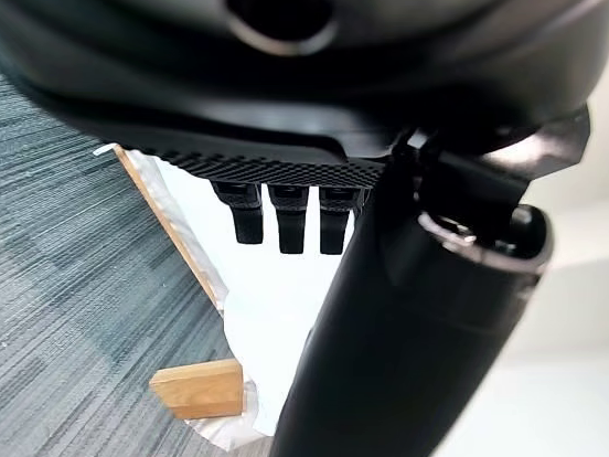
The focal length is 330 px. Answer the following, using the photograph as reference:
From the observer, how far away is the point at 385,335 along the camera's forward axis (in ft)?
0.204

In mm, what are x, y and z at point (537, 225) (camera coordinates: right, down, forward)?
(44, -1, 60)

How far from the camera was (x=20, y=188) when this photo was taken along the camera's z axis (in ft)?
2.255

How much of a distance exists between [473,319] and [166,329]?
3.131 feet

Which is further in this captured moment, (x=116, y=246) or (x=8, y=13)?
(x=116, y=246)

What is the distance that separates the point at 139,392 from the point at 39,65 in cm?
88.9

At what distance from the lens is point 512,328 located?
0.196ft

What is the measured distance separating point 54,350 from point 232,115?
78.7cm

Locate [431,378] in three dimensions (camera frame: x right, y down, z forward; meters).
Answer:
(0.025, 0.029, 0.063)

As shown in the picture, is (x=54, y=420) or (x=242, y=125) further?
(x=54, y=420)

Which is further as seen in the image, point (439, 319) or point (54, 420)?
point (54, 420)

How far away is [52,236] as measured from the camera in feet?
2.340

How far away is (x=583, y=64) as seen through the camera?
47 millimetres

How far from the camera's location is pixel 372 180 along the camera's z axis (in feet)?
0.262

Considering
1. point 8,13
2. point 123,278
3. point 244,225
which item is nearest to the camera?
point 8,13

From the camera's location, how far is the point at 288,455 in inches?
3.33

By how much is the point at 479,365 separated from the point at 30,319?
0.788m

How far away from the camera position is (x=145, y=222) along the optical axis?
0.932 m

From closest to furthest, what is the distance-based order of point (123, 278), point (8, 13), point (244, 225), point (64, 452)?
1. point (8, 13)
2. point (244, 225)
3. point (64, 452)
4. point (123, 278)

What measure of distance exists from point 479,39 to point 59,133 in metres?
0.952

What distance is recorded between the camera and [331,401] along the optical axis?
72mm

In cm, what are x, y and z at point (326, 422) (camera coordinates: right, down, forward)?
(0.5, 4.5, 7.5)
